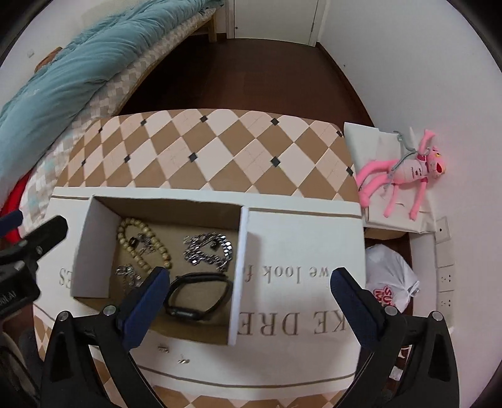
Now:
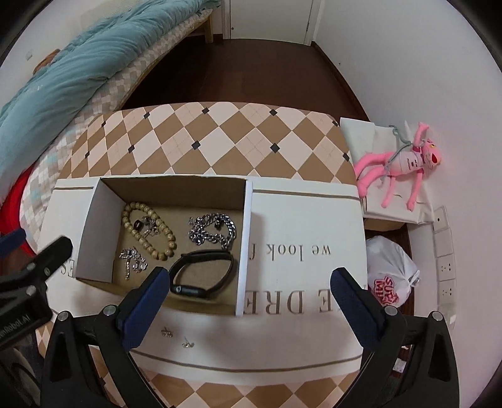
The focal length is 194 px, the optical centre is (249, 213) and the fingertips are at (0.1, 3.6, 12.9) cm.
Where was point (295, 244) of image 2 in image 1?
[293, 266]
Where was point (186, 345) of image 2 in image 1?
[181, 361]
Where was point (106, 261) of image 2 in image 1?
[102, 277]
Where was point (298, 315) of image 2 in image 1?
[292, 336]
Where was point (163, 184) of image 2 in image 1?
[158, 204]
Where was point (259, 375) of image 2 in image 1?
[252, 391]
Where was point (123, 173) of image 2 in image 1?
[119, 185]
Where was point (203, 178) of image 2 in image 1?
[197, 201]
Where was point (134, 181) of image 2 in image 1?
[127, 201]
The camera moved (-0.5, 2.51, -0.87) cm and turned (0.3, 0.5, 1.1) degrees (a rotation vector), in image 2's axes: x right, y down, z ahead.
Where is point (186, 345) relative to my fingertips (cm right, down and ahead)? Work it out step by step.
Same point in image 1: (181, 361)
Lens distortion: too large to triangulate
Depth ≈ 17.7 cm
Right of the camera ≈ -7.3 cm
Down from the camera ≈ 15.3 cm
From the fingertips = (right, down, depth) − fingertips = (-7.3, 15.3, 17.7) − (0.1, 3.6, 12.9) = (-7.4, 11.7, 4.8) cm
Would the fingertips close on that exact spot? no
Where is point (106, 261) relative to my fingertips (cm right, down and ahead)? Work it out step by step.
Same point in image 1: (102, 277)
Lens distortion: too large to triangulate
Depth ≈ 19.0 cm
Right of the camera ≈ -18.0 cm
Down from the camera ≈ 6.1 cm
From the fingertips = (right, down, depth) − fingertips = (-18.0, 6.1, 19.0) − (0.1, 3.6, 12.9) = (-18.1, 2.5, 6.1) cm
Would the fingertips close on that exact spot? no
